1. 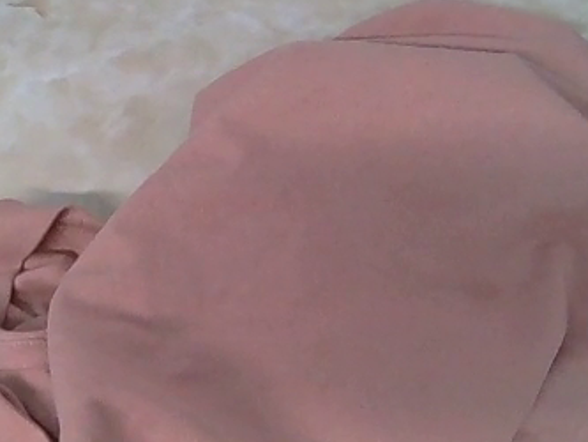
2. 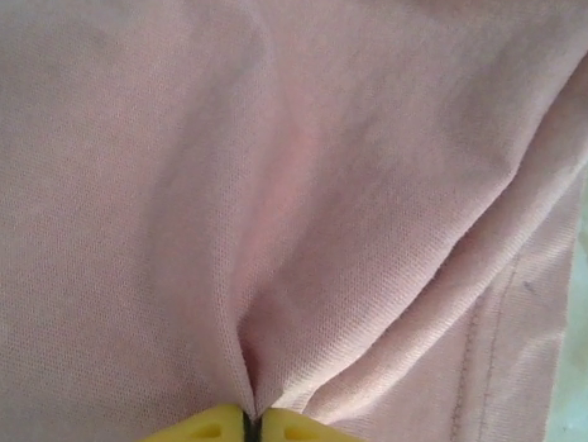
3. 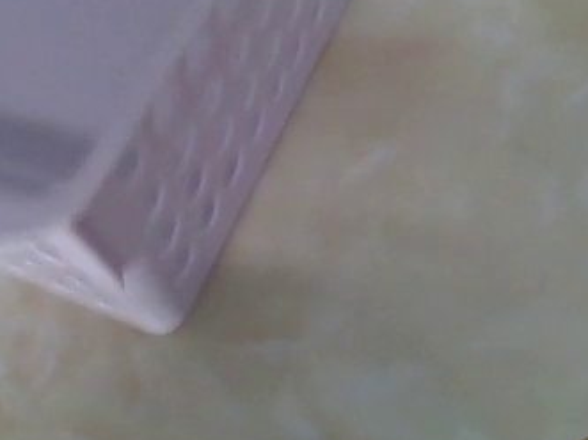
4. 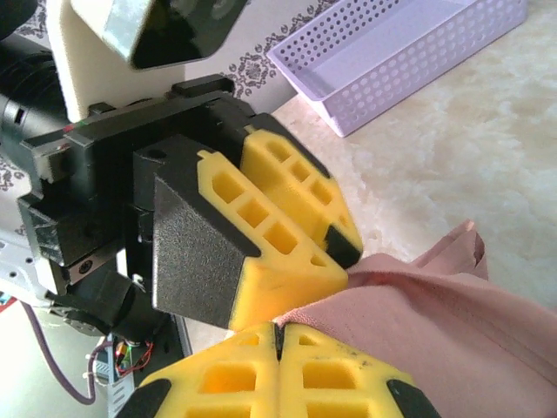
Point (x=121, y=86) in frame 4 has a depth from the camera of 13.4 cm.
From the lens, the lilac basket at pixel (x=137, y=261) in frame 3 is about 14.8 cm away.
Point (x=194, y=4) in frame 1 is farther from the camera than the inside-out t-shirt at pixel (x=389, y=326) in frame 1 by 14.1 cm.
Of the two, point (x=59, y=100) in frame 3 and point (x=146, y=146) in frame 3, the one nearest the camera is point (x=146, y=146) in frame 3.
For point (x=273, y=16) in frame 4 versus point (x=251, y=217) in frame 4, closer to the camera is point (x=251, y=217) in frame 4.
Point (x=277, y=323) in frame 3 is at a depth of 18.7 cm.
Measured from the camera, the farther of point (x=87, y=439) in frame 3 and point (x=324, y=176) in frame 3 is point (x=324, y=176) in frame 3.
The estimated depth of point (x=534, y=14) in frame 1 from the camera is 34.0 cm.
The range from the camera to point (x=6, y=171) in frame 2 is 10.2 cm.
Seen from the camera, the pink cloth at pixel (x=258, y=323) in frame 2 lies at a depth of 9.7 cm.
